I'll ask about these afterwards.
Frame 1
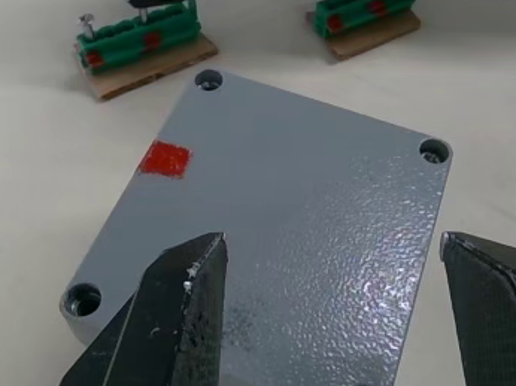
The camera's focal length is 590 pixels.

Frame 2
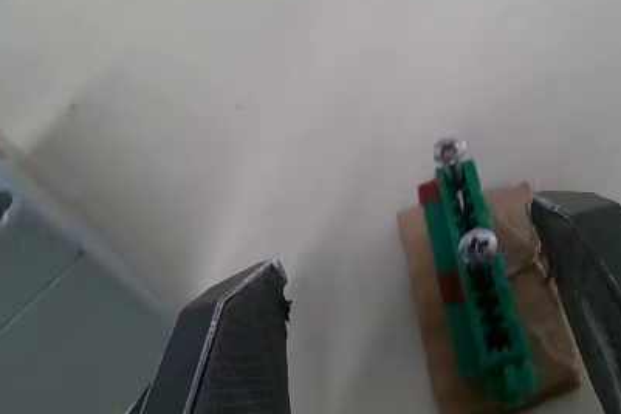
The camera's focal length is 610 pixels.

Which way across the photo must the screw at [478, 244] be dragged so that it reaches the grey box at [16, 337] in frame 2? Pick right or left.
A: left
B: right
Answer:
A
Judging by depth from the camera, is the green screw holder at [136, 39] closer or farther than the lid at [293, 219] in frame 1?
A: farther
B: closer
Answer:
A
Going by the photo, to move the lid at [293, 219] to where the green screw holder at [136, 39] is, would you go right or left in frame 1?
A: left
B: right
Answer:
A
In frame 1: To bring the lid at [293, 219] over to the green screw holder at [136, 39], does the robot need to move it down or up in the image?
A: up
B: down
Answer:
A
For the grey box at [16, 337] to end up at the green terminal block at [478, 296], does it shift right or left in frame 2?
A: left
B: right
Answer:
B
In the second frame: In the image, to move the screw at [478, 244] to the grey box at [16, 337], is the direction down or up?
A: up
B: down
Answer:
B
